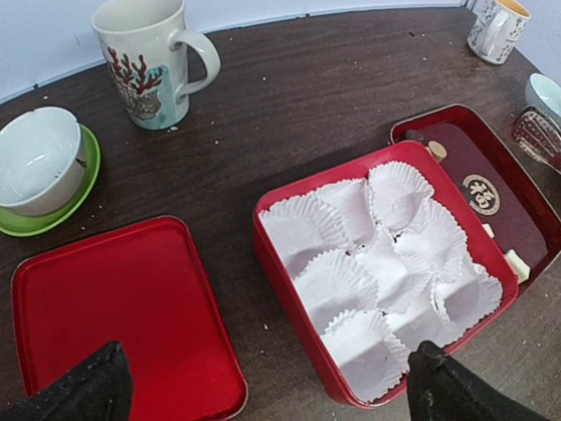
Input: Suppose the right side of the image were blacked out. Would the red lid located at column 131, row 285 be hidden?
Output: No.
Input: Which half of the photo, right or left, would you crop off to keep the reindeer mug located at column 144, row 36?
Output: Right.
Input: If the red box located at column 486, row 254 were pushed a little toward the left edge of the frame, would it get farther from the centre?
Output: No.
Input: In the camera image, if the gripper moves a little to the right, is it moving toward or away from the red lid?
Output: Away from.
